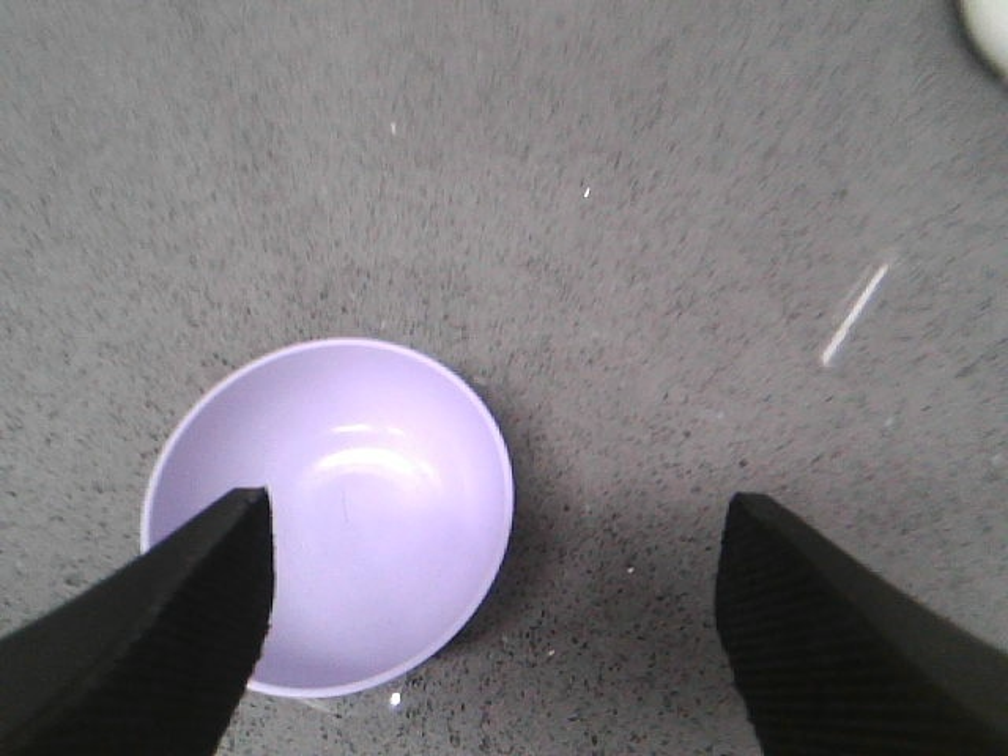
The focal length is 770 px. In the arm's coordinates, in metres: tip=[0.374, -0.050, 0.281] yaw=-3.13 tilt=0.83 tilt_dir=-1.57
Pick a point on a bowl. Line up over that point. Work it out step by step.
Bowl: pixel (375, 452)
Going straight down, the gripper lands at: (485, 665)
Gap right in the picture ≈ -0.051 m
Gap up in the picture ≈ 0.087 m
Picture right, in the arm's axes = (cos(yaw), sin(yaw)) = (cos(-3.13), sin(-3.13)) = (-1.000, -0.012)
Picture up, in the arm's axes = (-sin(yaw), cos(yaw)) = (0.012, -1.000)
Move = gap right · picture right + gap up · picture up = -0.051 · (-1.000, -0.012) + 0.087 · (0.012, -1.000) = (0.052, -0.086) m
New position = tip + move = (0.374, -0.050) + (0.052, -0.086) = (0.426, -0.136) m
Length of the move = √(0.052² + (-0.086)²) = 0.100 m
Lined up before the move (within 0.02 m)? 0.100 ≥ 0.02, so no
